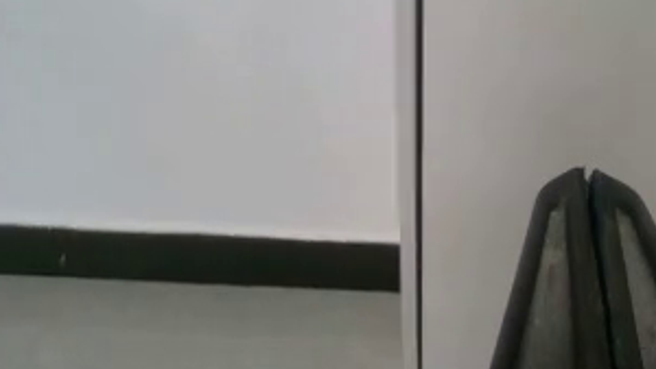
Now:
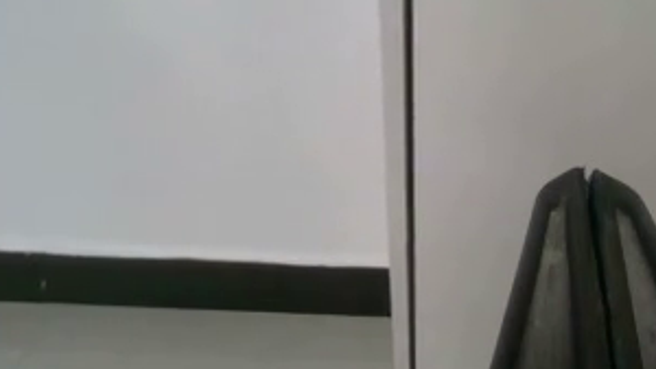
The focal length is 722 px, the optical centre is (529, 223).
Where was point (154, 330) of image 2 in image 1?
[169, 303]
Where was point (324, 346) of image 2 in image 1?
[332, 317]
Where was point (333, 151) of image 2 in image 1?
[341, 128]
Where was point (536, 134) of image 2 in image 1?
[535, 92]
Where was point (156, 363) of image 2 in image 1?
[171, 334]
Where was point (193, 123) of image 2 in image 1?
[208, 101]
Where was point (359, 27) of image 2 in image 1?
[367, 7]
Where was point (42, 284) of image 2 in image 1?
[62, 259]
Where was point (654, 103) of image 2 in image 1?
[642, 63]
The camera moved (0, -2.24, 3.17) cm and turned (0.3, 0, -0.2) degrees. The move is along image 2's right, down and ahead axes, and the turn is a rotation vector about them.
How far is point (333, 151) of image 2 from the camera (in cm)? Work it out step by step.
Match in image 1: (341, 128)
Lens distortion: small
Without the rotation = (341, 128) rotated by (-0.3, 0, 0.2) degrees = (341, 131)
Parallax in y = 131 - 151 = -20 px
Pixels from centre = 131 - 223 = -92 px
Depth = (focal length * move down - pixels from centre * move ahead) / parallax = (722 * (-2.24) - (-92) * 3.17) / (-20) = (-1617.28 - (-291.64)) / (-20) = -1325.64 / (-20) = 66.3 cm
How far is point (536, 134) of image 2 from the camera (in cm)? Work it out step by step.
Match in image 1: (535, 92)
Lens distortion: small
Without the rotation = (535, 92) rotated by (-0.3, 0, 0.2) degrees = (535, 96)
Parallax in y = 96 - 134 = -38 px
Pixels from centre = 96 - 223 = -127 px
Depth = (focal length * move down - pixels from centre * move ahead) / parallax = (722 * (-2.24) - (-127) * 3.17) / (-38) = (-1617.28 - (-402.59)) / (-38) = -1214.69 / (-38) = 32.0 cm
